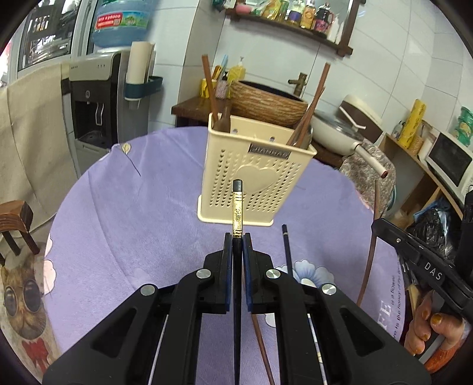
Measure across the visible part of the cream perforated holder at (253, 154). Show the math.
Real span ≈ 16.6 cm
Edges: (250, 224), (264, 122)
Span in pixels = sqrt((264 - 250)^2 + (224 - 122)^2) = 103 px
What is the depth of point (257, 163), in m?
0.220
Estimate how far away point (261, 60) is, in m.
0.873
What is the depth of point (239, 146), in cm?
20.1
